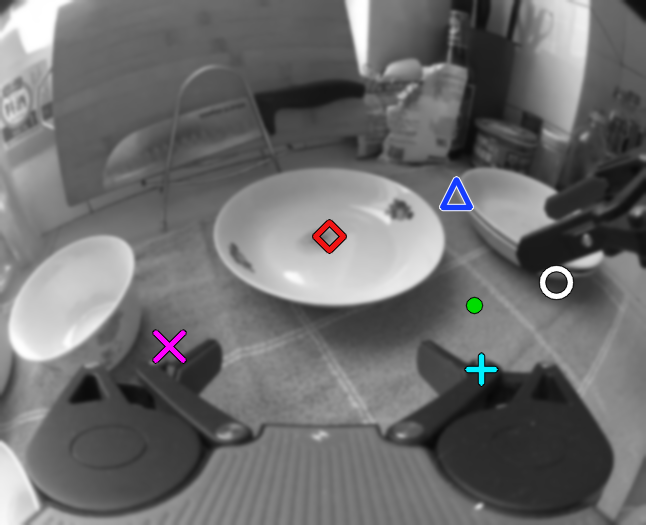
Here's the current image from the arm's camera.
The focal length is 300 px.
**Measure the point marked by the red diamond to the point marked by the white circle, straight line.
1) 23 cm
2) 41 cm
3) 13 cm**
1

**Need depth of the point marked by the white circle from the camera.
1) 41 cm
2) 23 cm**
2

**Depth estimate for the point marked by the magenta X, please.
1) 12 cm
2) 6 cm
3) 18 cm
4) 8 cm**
3

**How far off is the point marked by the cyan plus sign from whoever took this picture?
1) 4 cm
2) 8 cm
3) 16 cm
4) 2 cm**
2

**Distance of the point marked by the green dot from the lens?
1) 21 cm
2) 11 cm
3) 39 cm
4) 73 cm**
1

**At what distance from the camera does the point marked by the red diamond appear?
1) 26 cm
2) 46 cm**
1

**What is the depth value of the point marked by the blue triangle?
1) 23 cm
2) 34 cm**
2

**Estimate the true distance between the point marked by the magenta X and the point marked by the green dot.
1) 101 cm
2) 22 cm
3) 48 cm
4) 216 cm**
2

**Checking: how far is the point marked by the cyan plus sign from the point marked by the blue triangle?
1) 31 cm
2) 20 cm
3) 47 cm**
1

